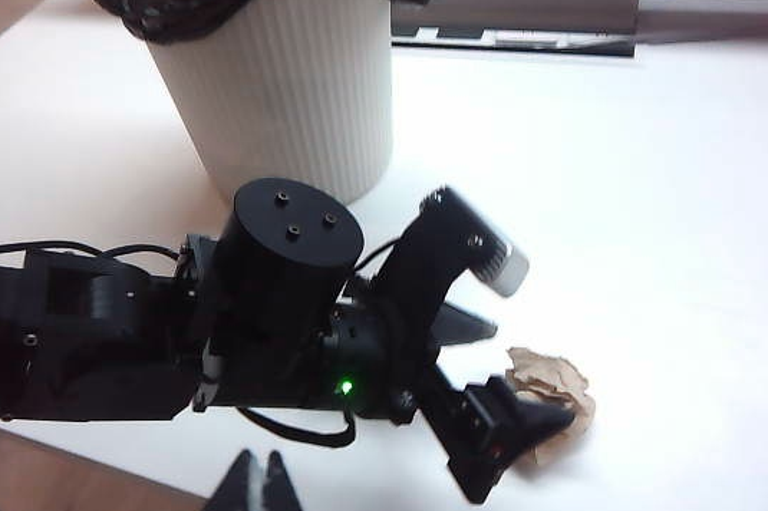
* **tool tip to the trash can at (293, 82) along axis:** 15.9 inches
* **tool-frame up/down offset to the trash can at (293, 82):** down 3.7 inches
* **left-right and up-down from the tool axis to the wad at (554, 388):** right 6.2 inches / down 9.4 inches
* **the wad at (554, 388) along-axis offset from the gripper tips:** 9.5 inches
